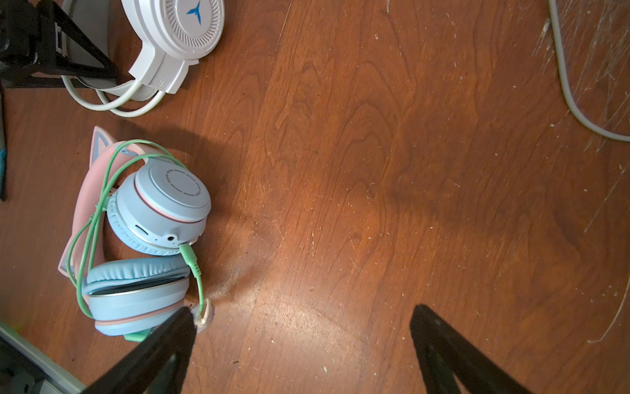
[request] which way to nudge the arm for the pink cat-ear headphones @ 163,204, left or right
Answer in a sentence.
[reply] Relative to the end effector, the pink cat-ear headphones @ 163,204 falls on the left.
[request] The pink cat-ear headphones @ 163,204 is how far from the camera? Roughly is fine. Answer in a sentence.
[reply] From the viewpoint of this photo, the pink cat-ear headphones @ 163,204 is 184 millimetres away.
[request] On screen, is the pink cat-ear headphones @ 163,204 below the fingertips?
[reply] No.
